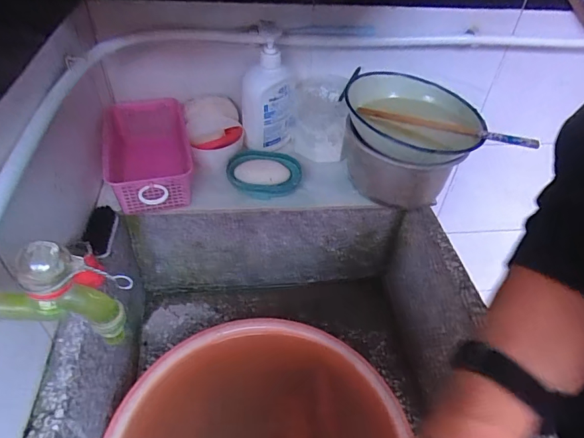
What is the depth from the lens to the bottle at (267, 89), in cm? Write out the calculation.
Edges: (268, 42), (268, 150)
True span parallel to the image plane: about 16.8 cm
Apparent span = 150 - 42 = 108 px
Focal length: about 410 px
Distance = focal length * true span / apparent span = 410 * 16.8 / 108 = 63.8 cm
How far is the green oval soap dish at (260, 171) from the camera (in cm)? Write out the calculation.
Edges: (226, 171), (302, 176)
True span parallel to the image plane: about 11.5 cm
Apparent span = sqrt((302 - 226)^2 + (176 - 171)^2) = 76 px
Distance = focal length * true span / apparent span = 410 * 11.5 / 76 = 62.0 cm
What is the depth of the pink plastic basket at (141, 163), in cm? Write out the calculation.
Edges: (147, 100), (147, 210)
True span parallel to the image plane: about 16.2 cm
Apparent span = 210 - 100 = 110 px
Distance = focal length * true span / apparent span = 410 * 16.2 / 110 = 60.4 cm
